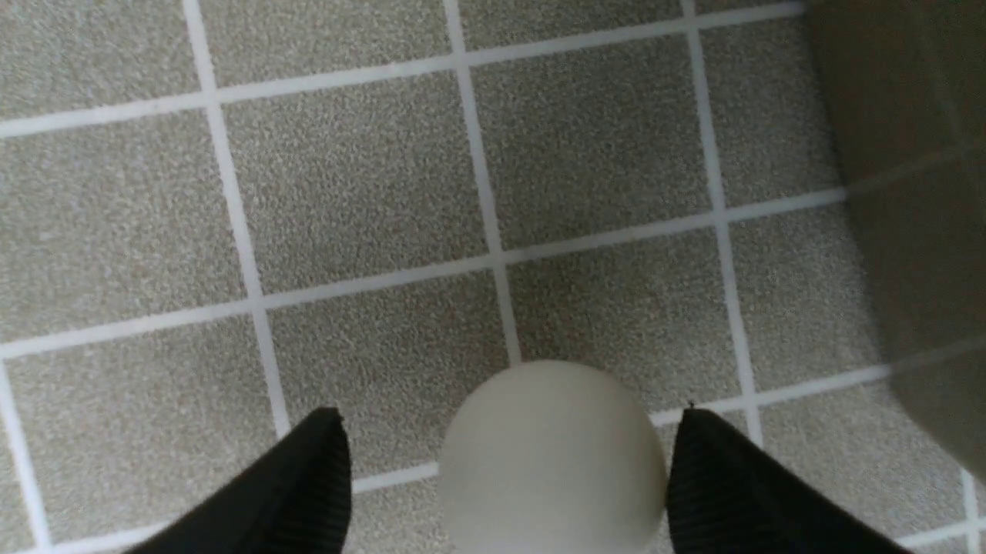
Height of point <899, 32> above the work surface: 3.6 centimeters
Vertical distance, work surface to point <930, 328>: 2.5 centimeters
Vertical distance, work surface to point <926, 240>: 3.1 centimeters
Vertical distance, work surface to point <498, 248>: 0.0 centimeters
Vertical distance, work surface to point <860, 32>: 2.4 centimeters
